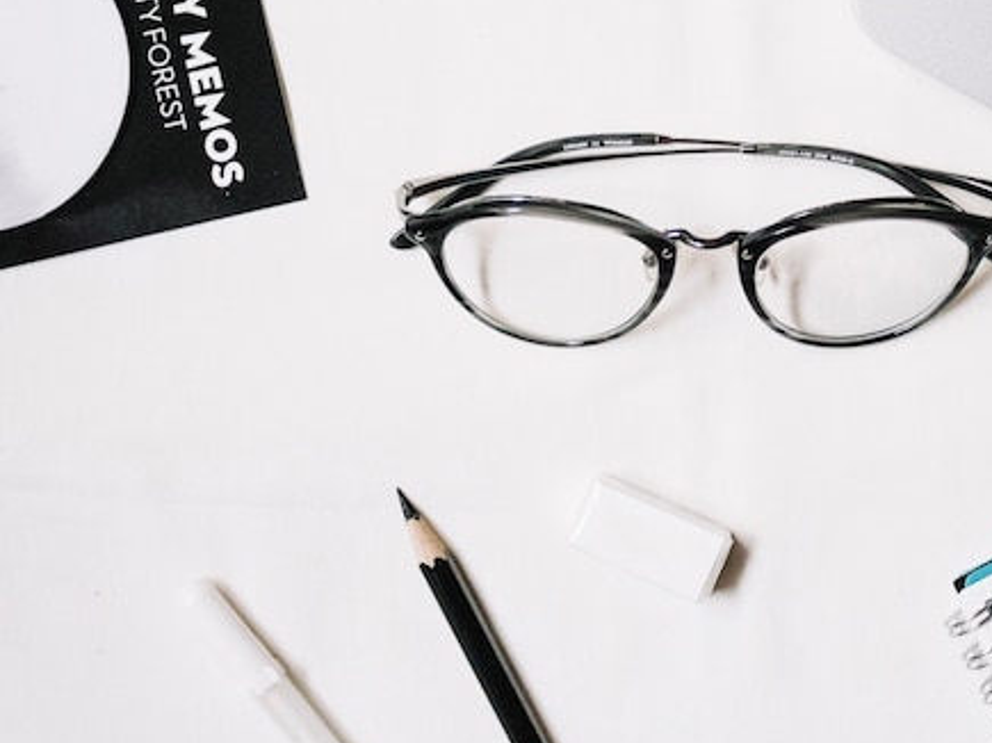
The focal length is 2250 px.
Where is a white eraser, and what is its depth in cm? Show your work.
Position in the image: (651, 539)
Opposite edges: (584, 509), (721, 568)
Apparent size = √((721 − 584)² + (568 − 509)²) = 149 px
Physical size ≈ 3.4 cm
Distance from the camera = focal length × physical size ÷ apparent size = 2250 × 3.4 ÷ 149 = 51.3 cm
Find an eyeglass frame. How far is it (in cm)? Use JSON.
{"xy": [669, 242], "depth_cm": 50.4}
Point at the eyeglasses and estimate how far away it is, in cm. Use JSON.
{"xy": [635, 258], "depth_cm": 51.7}
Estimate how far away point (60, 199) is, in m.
0.52
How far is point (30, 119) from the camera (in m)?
0.52
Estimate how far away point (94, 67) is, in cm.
52.1
